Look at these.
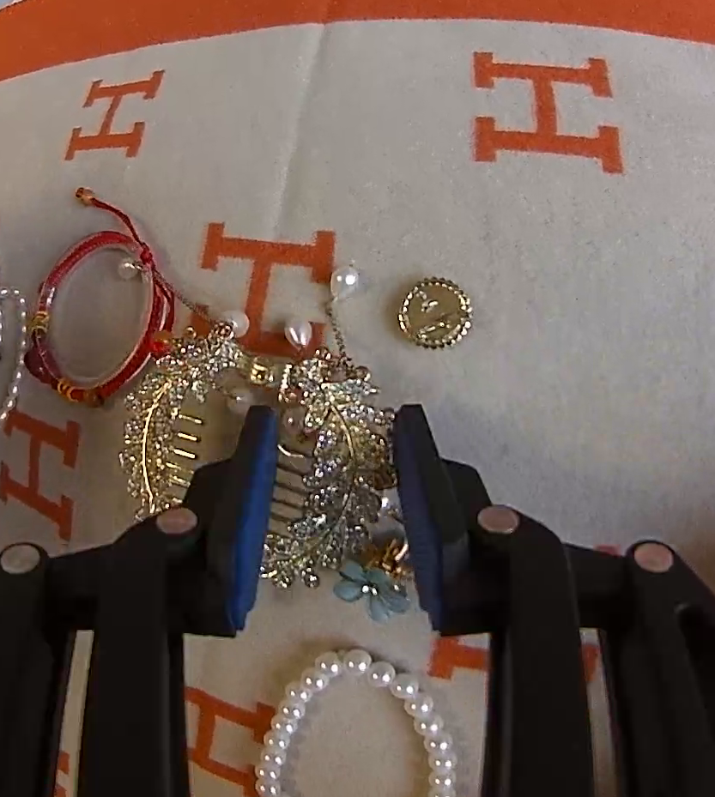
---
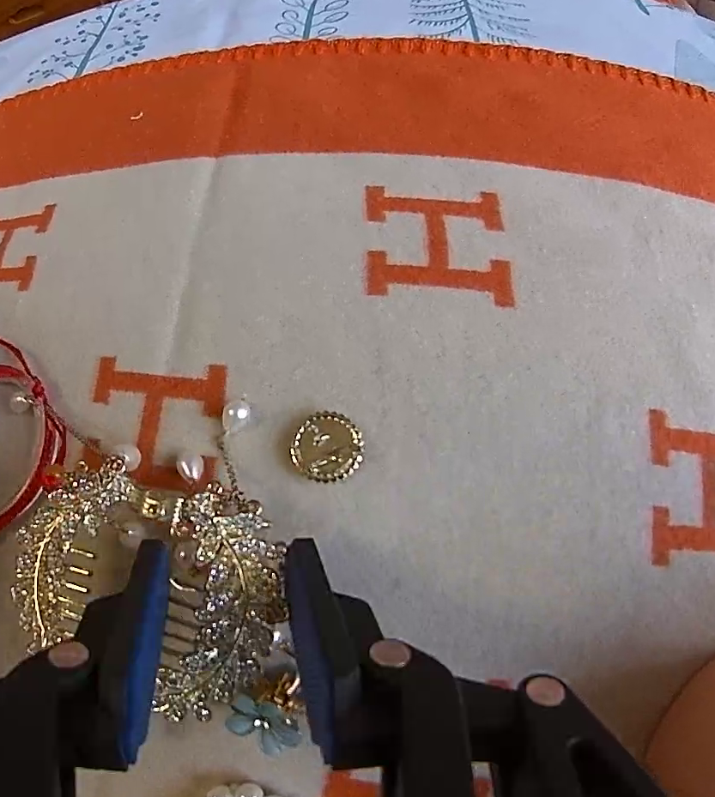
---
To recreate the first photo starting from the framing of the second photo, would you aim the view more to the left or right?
left

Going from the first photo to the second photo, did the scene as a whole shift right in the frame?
no

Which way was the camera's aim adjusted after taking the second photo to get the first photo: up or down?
down

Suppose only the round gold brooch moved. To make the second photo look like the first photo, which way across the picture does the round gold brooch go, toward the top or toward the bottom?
toward the top

